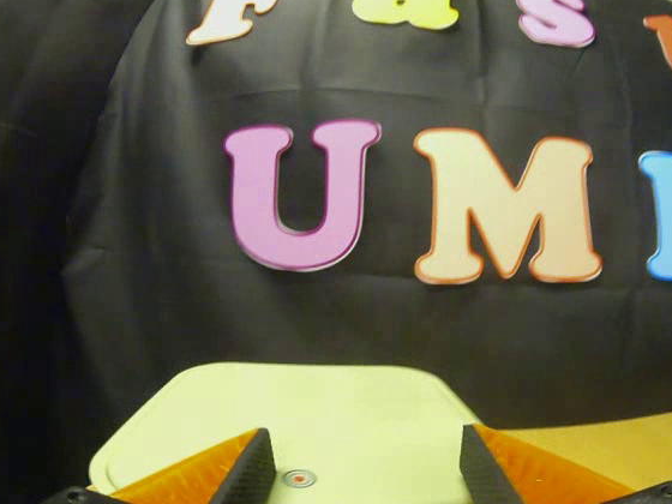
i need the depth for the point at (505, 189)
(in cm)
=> 60.7
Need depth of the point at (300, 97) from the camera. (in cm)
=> 67.2
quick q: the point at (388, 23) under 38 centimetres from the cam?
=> nope
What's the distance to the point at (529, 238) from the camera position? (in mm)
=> 601
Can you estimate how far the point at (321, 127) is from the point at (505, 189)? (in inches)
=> 13.7
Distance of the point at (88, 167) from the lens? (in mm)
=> 700
